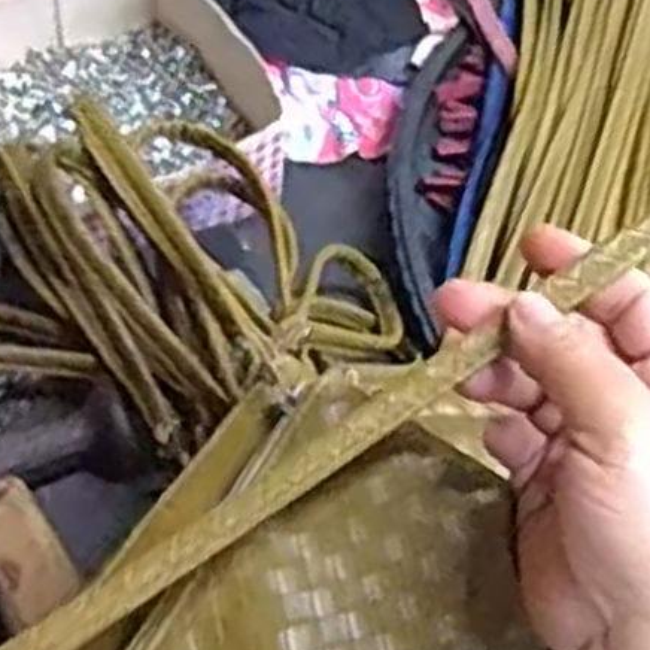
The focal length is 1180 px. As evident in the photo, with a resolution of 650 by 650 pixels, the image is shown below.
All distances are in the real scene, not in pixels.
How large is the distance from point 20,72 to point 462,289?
356 millimetres

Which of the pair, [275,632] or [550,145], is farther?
[550,145]

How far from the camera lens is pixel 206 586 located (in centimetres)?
35.3

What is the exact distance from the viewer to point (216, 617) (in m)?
0.348

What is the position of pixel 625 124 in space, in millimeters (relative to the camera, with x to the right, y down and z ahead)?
(144, -96, 556)

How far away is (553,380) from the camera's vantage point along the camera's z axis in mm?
304

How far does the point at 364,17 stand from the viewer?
66.6 centimetres

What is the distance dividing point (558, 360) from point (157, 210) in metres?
0.170

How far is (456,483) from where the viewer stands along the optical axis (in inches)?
13.99

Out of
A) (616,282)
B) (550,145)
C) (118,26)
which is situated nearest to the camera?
(616,282)

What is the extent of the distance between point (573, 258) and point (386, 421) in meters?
0.071

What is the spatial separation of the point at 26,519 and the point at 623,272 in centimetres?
24.2

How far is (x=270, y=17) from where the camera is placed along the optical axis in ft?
2.103

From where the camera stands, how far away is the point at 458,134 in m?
0.609

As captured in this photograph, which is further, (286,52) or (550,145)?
(286,52)

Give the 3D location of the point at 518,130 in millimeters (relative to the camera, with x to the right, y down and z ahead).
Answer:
(96, -97, 579)

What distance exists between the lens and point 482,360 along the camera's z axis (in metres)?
0.324

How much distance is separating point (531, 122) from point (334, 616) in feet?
1.026

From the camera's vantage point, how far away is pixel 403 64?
646 mm

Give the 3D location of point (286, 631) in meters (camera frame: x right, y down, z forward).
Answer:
(-0.011, 0.088, 0.343)

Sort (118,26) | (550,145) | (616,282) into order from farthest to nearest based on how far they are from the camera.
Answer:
(118,26)
(550,145)
(616,282)

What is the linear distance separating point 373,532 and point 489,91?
0.321 m

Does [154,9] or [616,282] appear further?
[154,9]
